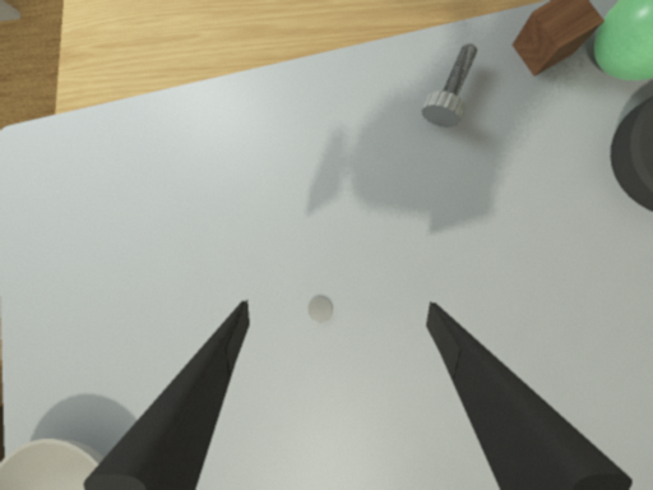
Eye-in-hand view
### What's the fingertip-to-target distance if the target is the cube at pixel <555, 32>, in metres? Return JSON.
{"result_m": 0.227}

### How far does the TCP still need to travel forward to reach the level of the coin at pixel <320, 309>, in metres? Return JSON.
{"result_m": 0.069}

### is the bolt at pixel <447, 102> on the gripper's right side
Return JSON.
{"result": true}

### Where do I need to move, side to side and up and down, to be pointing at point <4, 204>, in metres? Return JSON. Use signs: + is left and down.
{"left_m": 0.325, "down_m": -0.019}

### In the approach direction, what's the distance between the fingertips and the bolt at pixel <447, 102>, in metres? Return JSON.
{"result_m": 0.092}

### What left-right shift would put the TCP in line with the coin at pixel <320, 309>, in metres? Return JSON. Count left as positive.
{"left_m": 0.010}

